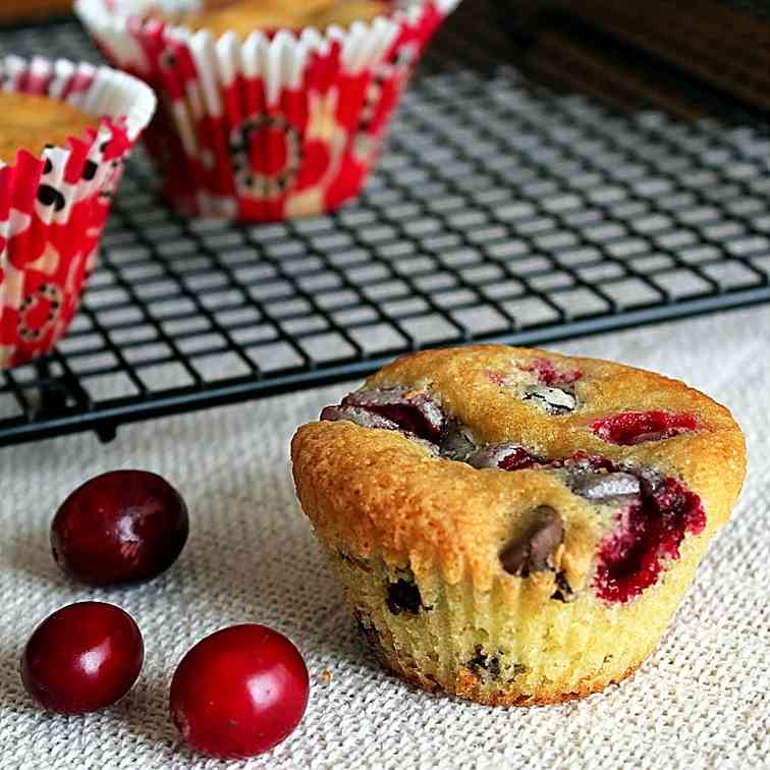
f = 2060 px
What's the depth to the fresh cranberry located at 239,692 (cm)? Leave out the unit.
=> 27.4
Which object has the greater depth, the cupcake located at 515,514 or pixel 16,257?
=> pixel 16,257
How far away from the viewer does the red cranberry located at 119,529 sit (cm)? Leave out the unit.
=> 30.9
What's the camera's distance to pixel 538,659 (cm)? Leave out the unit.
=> 28.4
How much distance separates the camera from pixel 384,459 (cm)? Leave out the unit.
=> 28.8
